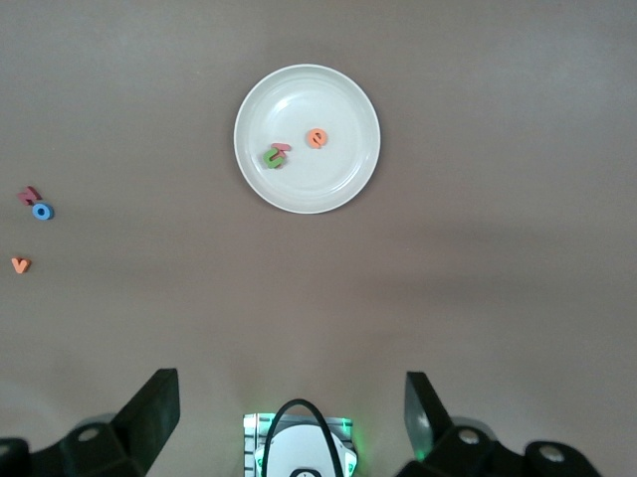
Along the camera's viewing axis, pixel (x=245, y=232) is 0.589 m out.
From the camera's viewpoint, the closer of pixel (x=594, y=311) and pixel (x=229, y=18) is pixel (x=229, y=18).
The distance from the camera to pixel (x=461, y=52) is 0.510 m.
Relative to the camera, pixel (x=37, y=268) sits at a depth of 0.609 m.
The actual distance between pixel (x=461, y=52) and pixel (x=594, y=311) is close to 0.466 m.
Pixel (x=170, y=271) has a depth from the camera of 0.610 m.
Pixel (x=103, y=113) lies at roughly 0.535 m from the camera.
